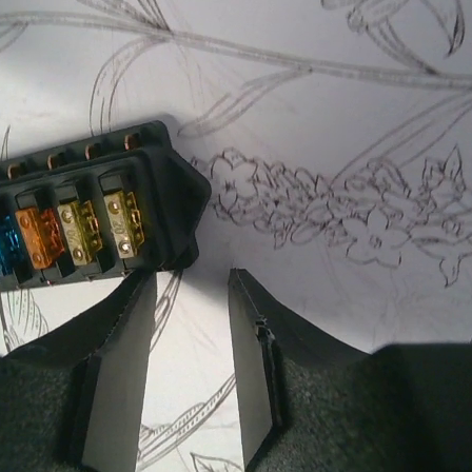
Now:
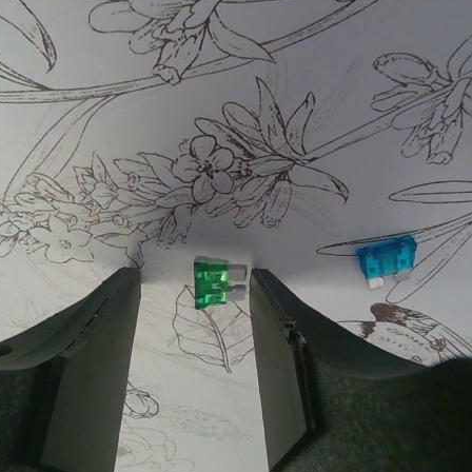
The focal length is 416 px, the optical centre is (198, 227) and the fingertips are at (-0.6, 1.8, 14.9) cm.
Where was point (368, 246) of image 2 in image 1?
out of view
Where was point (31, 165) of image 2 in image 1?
[380, 150]
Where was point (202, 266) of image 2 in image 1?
out of view
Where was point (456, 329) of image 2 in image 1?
out of view
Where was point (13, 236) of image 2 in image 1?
[322, 223]
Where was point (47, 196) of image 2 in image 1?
[382, 186]
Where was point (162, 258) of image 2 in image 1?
out of view
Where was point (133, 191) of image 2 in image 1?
out of view
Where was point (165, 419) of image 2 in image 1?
out of view
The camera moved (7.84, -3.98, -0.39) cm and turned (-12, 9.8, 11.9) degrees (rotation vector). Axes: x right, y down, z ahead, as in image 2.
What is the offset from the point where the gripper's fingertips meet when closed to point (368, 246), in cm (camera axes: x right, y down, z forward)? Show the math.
In image 1: out of view, so can't triangulate
Depth ≈ 14.3 cm
Right of the camera = (x - centre x) × depth / focal length = (368 - 198) × 14.3 / 416 = 5.8 cm
Down from the camera = (y - centre y) × depth / focal length = (246 - 227) × 14.3 / 416 = 0.7 cm
Offset = (right, down, depth) - fingertips = (5.8, 0.7, 14.3) - (-0.6, 1.8, 14.9) = (6.4, -1.1, -0.6) cm
If I closed now, would that point be between the fingertips? no
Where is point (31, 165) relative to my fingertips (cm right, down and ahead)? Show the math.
In image 1: (380, 150)
Lens distortion: small
With the camera's turn undone = (380, 150) rotated by (12, -9.8, -11.9) degrees = (282, 32)
Disparity in x = 282 - 31 = 251 px
Pixels from centre = 282 - 198 = 84 px
Depth = (focal length × move right - pixels from centre × move ahead) / disparity = (416 × 7.84 - 84 × (-0.39)) / 251 = (3261.44 - (-32.76)) / 251 = 3294.2 / 251 = 13.1 cm
Right of the camera = (x - centre x) × depth / focal length = (31 - 198) × 13.1 / 416 = -5.3 cm
Down from the camera = (y - centre y) × depth / focal length = (165 - 227) × 13.1 / 416 = -2.0 cm
Offset = (right, down, depth) - fingertips = (-5.3, -2.0, 13.1) - (-0.6, 1.8, 14.9) = (-4.7, -3.8, -1.8) cm
If I closed now, would that point be between the fingertips? no
